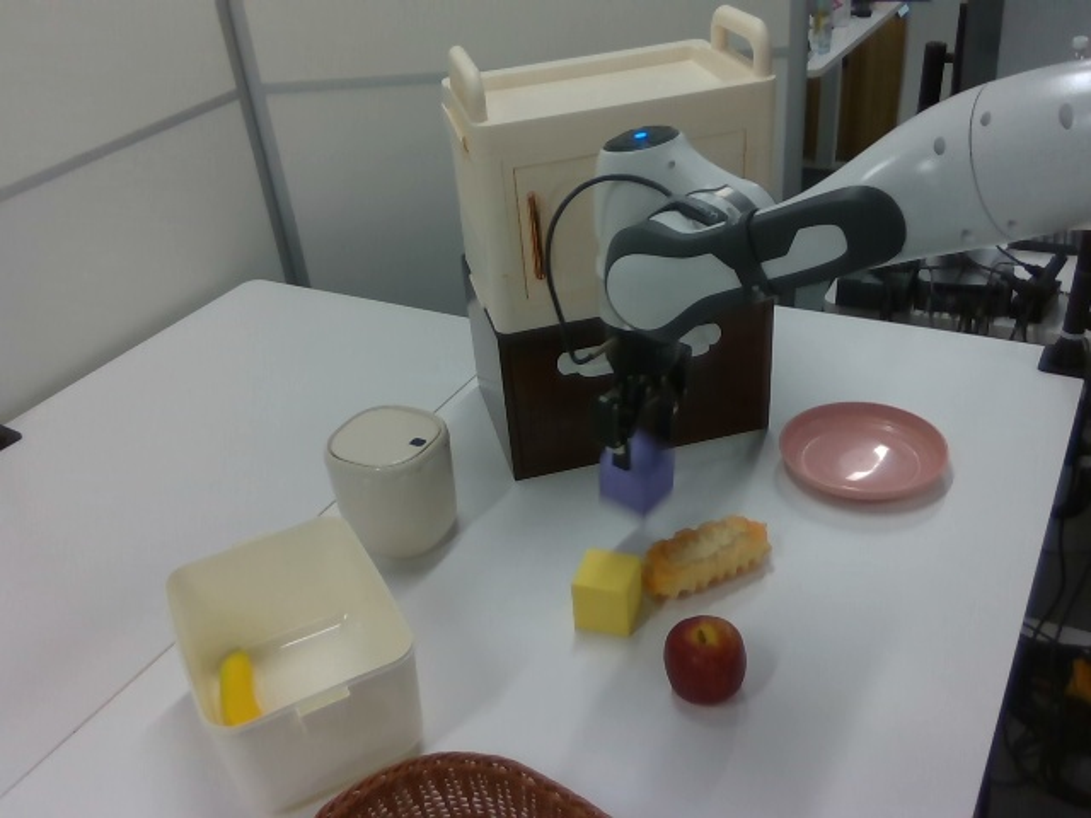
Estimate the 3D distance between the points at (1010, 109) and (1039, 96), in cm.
1.8
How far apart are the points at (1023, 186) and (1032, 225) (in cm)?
3.4
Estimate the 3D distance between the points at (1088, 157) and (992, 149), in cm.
5.7
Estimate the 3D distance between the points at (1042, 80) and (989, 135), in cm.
4.4
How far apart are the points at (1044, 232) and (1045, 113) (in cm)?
8.4
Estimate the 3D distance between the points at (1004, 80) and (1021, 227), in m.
0.098
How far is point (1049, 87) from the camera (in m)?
0.652
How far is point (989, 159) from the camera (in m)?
0.672
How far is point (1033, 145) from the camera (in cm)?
65.1
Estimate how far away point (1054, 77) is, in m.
0.655
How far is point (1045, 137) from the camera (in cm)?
64.6
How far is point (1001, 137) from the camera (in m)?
0.665
